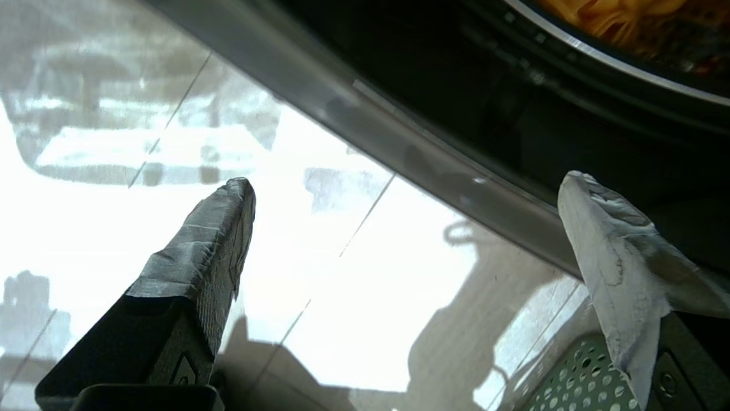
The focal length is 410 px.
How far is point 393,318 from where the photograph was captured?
659 mm

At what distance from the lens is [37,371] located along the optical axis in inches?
26.84

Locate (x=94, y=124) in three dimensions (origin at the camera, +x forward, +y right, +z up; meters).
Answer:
(0.648, -0.427, 0.127)

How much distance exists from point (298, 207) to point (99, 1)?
44.0 centimetres

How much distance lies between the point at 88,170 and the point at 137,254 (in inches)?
6.10

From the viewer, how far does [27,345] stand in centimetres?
68.1

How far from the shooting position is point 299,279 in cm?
65.9

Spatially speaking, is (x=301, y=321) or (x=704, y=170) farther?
(x=301, y=321)

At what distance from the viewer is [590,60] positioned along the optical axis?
0.239 m

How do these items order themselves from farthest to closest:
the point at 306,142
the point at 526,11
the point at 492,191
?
the point at 306,142 > the point at 492,191 > the point at 526,11

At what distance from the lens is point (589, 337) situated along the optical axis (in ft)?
2.042

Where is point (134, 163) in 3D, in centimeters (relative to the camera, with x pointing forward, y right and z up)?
(65.2, -36.5, 6.6)

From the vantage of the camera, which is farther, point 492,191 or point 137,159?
point 137,159

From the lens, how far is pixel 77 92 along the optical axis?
25.32 inches

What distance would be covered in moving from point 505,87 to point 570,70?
0.040m

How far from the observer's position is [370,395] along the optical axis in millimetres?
669

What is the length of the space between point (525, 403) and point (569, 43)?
59.8cm

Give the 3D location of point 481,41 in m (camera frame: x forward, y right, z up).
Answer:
(0.248, 0.072, 0.100)

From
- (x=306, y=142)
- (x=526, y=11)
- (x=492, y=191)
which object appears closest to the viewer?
(x=526, y=11)

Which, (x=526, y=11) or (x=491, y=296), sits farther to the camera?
(x=491, y=296)

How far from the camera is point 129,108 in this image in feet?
2.115

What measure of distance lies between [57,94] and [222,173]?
0.287m

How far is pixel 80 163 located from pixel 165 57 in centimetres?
21.7
